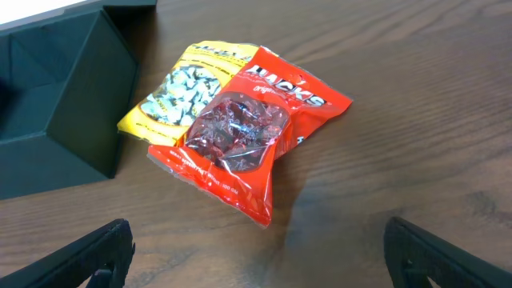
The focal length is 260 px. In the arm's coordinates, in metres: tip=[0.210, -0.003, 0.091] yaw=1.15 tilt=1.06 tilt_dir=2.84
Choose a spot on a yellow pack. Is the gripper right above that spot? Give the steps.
Yellow pack: pixel (161, 118)
Going straight down, the gripper lands at: (283, 278)
Gap right in the image ≈ -0.110 m
Gap up in the image ≈ 0.139 m
Image right, in the arm's axes = (cos(yaw), sin(yaw)) = (cos(1.15), sin(1.15)) = (0.408, 0.913)
Image up, in the arm's axes = (-sin(yaw), cos(yaw)) = (-0.913, 0.408)
Move = gap right × image right + gap up × image up = -0.110 × (0.408, 0.913) + 0.139 × (-0.913, 0.408) = (-0.172, -0.044) m
Target = tip + move = (0.210, -0.003) + (-0.172, -0.044) = (0.038, -0.047) m
Length of the move = √((-0.172)² + (-0.044)²) = 0.178 m
Lined up (within 0.02 m)? 0.178 ≥ 0.02, so no
